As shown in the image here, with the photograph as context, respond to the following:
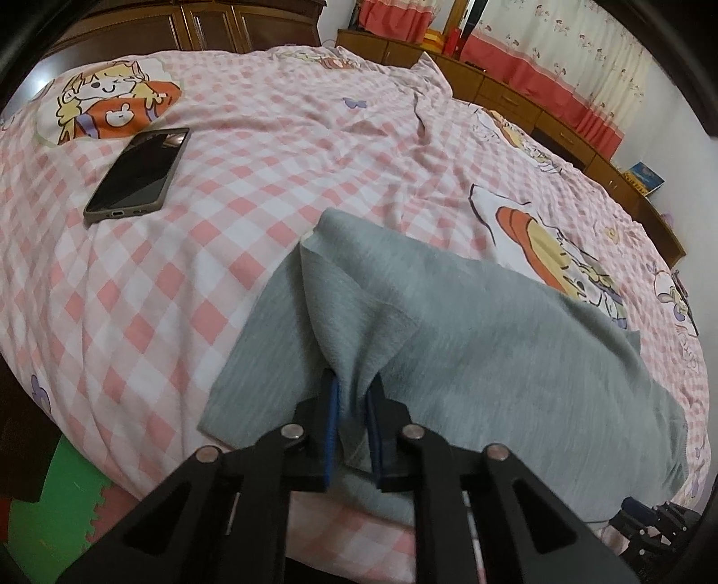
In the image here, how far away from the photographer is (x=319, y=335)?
0.400ft

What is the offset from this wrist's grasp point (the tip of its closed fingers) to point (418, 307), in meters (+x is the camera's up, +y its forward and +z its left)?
(0.035, 0.006, -0.036)

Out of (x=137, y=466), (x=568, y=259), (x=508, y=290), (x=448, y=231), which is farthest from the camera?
(x=568, y=259)

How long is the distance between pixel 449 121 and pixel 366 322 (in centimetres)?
57.4

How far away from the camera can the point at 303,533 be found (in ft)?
0.340

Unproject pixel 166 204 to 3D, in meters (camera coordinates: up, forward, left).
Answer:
(0.078, 0.165, 0.138)

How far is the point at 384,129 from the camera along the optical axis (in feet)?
1.094

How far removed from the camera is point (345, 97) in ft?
1.215

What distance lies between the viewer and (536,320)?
0.153 m

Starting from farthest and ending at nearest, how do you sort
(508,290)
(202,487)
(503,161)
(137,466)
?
(503,161), (508,290), (137,466), (202,487)

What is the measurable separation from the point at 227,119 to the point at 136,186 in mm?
157

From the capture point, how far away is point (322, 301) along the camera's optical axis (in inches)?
5.00

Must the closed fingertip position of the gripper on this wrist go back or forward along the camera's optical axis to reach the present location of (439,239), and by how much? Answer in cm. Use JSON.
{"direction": "forward", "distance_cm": 8.1}

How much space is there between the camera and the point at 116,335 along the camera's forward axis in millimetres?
116

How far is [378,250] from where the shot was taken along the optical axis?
0.488 ft

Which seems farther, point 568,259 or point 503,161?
point 503,161

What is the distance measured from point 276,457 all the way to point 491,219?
0.306 m

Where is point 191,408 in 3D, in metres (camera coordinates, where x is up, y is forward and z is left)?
(-0.051, 0.116, 0.078)

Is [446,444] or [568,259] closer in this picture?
[446,444]

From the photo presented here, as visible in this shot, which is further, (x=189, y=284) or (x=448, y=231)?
(x=448, y=231)

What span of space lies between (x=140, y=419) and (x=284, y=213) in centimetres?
15.6

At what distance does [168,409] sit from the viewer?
0.378 ft

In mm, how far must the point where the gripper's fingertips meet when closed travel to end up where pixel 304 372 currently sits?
21

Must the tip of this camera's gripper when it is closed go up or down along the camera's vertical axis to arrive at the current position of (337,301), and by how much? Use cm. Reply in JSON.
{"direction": "up", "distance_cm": 3.7}

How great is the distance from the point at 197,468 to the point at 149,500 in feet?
0.060

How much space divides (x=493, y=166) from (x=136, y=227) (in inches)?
19.82

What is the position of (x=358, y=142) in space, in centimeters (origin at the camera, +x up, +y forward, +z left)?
(21.1, 30.7, -1.4)
